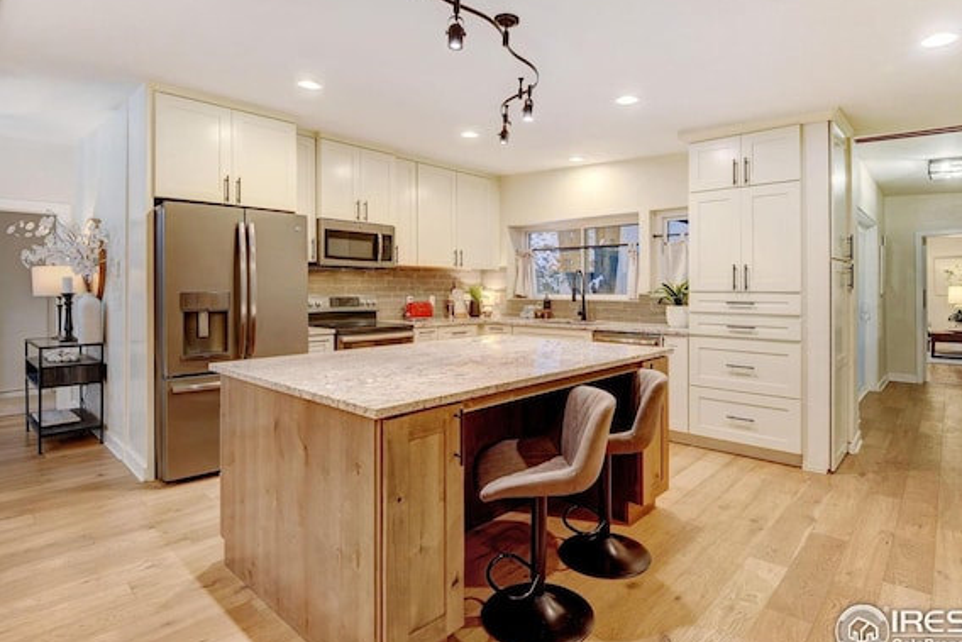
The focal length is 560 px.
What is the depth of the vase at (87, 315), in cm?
416.4
